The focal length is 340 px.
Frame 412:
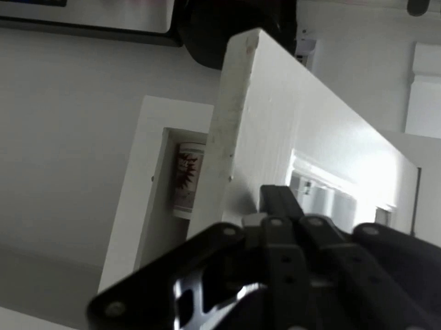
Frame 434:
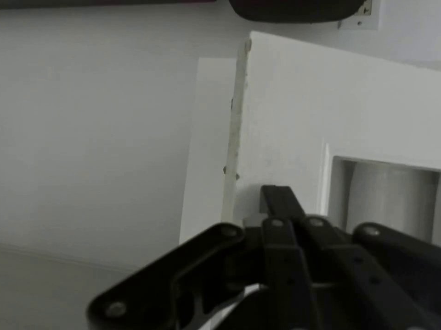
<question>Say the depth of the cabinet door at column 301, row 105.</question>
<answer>7.1 in</answer>
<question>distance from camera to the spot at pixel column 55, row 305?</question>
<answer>18.0 in</answer>
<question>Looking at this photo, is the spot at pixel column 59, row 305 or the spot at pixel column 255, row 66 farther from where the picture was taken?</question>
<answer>the spot at pixel column 59, row 305</answer>
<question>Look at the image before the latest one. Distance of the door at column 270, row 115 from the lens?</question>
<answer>7.0 in</answer>
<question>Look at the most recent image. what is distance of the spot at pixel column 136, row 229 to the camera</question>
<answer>25.6 in</answer>
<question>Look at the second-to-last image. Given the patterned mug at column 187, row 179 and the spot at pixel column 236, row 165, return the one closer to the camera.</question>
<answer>the spot at pixel column 236, row 165</answer>
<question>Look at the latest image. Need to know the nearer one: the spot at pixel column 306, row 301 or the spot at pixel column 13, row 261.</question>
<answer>the spot at pixel column 306, row 301</answer>
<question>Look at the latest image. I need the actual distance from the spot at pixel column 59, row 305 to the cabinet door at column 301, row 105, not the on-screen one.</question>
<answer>17.5 in</answer>
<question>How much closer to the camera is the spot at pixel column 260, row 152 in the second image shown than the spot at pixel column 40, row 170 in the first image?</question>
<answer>23.8 in</answer>
